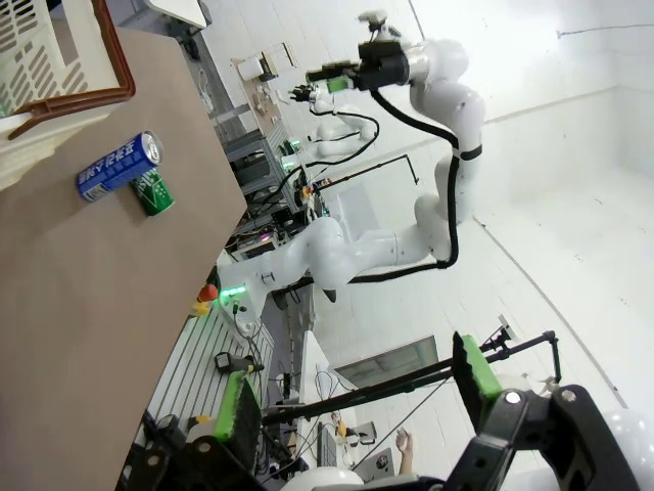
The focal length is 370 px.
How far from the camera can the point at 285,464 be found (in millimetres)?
882

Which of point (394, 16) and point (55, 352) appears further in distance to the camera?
point (394, 16)

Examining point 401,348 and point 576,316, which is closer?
point 401,348

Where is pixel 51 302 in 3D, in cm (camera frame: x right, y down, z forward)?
(-31.7, 5.7, 34.0)

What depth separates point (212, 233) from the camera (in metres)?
0.84

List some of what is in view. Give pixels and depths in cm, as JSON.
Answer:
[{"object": "blue can", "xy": [120, 167], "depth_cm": 42.9}]

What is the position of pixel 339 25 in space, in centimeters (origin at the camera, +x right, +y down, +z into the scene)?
(14.4, -260.7, 368.8)

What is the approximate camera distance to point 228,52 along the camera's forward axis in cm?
386.9

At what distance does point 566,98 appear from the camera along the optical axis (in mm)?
3928

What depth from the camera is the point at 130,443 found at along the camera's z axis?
38.0 centimetres

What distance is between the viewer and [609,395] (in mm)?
2118

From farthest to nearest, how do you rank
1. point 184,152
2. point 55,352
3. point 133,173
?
point 184,152 → point 133,173 → point 55,352

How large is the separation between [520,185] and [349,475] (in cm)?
511.5

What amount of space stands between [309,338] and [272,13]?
3.84m

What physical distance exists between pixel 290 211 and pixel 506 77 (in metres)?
3.31

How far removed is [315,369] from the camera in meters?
1.35

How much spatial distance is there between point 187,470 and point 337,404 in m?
0.86

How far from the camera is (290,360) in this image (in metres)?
3.68
